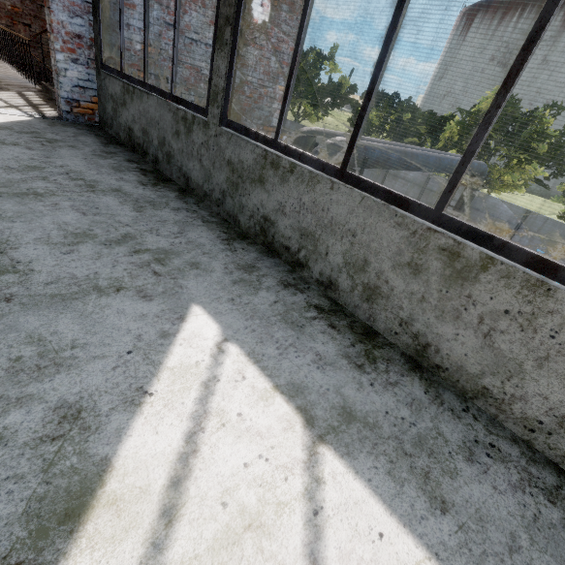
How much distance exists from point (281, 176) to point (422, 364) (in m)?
1.77

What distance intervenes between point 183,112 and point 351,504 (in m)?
3.73

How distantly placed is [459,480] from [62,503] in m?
1.60

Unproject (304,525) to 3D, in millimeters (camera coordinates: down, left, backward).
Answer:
(877, -80, -1092)

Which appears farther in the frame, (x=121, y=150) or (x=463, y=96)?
(x=463, y=96)

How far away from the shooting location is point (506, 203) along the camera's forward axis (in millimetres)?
17843

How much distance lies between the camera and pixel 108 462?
109cm

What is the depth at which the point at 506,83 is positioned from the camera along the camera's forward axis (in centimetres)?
152

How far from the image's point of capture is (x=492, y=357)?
69.1 inches

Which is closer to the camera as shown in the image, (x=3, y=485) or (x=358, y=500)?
(x=3, y=485)

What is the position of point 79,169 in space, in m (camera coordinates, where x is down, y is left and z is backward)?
(-1.24, 2.22, -3.38)

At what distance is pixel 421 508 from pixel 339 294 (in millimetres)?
1429

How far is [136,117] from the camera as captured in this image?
4206mm

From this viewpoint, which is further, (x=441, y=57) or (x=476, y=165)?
(x=441, y=57)

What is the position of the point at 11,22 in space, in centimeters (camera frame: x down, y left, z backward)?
(-890, 931, -1066)

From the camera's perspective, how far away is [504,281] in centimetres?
165

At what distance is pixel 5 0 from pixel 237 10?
45.1 ft

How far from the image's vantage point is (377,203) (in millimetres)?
2052

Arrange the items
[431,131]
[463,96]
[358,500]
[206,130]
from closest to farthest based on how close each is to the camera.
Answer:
1. [358,500]
2. [206,130]
3. [431,131]
4. [463,96]

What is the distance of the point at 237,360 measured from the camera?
1663mm

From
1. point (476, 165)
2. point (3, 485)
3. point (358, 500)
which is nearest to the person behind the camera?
point (3, 485)

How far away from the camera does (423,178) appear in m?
20.8

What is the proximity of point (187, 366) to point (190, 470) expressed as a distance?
0.51 m
